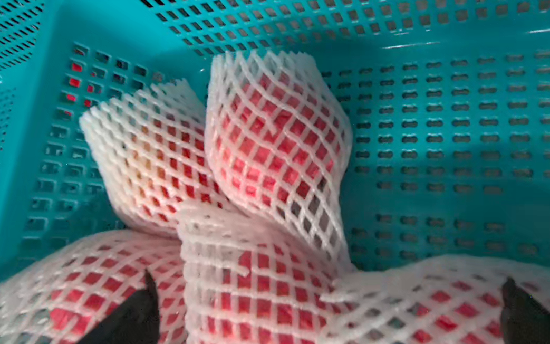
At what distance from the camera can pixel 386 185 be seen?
21.3 cm

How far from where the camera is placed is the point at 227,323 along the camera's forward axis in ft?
0.556

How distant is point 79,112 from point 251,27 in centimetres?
12.2

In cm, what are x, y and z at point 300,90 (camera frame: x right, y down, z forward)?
(1.4, -4.0, 18.0)

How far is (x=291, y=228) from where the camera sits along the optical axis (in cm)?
18.1

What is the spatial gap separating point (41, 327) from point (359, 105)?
0.636 feet

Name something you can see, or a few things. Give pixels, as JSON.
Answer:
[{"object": "nets", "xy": [274, 129]}]

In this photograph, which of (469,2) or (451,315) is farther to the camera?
(469,2)

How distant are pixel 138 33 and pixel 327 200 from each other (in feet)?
0.611

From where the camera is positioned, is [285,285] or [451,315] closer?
[451,315]

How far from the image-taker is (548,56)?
0.552 feet

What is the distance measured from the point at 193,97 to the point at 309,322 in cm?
15.0

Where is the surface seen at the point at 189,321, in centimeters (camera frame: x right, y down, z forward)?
(-3.7, 6.1, 18.3)

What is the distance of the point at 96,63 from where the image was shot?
0.254m

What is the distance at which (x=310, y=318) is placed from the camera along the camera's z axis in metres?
0.158

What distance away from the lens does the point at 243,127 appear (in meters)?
0.173

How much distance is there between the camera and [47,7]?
0.244m

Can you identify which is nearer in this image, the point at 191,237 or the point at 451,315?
the point at 451,315
